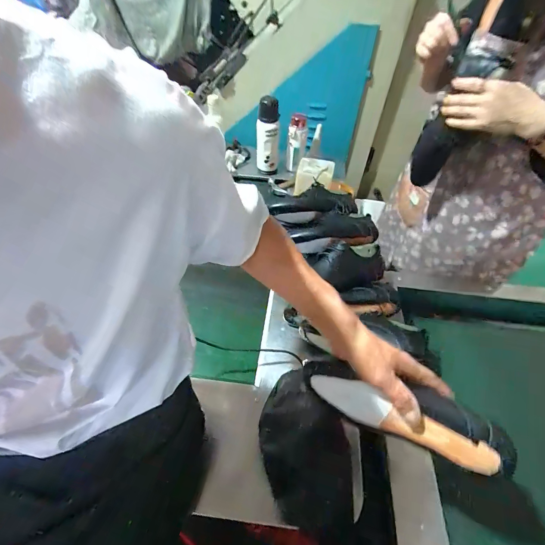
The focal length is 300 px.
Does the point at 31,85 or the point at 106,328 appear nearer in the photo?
the point at 31,85

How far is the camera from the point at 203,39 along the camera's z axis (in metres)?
1.211

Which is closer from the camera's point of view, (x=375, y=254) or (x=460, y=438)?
(x=460, y=438)

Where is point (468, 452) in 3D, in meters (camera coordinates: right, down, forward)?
(0.234, 0.215, 0.362)

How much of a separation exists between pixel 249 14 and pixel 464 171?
1073 mm

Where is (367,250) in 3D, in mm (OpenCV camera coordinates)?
(230, -54, 734)

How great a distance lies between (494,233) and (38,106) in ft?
2.748

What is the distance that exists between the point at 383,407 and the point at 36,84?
0.448 meters

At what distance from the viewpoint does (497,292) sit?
81.7 centimetres

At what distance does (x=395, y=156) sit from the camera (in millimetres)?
1197

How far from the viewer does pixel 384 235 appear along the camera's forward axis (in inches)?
39.99

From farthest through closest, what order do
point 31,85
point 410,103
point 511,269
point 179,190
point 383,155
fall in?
point 383,155
point 410,103
point 511,269
point 179,190
point 31,85

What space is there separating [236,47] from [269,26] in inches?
8.06

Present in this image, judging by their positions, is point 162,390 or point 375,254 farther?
point 375,254

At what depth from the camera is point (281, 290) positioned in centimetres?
44.5

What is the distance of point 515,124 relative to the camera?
525 millimetres

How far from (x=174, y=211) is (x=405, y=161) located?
1189 mm

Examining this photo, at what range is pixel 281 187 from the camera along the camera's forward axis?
1.098 metres

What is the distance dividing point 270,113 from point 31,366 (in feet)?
3.144

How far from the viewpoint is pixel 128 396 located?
339mm

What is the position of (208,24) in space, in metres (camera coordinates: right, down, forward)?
(-0.247, -0.951, 1.168)

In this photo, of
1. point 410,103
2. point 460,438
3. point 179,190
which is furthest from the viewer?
point 410,103

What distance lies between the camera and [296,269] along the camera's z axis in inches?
16.39
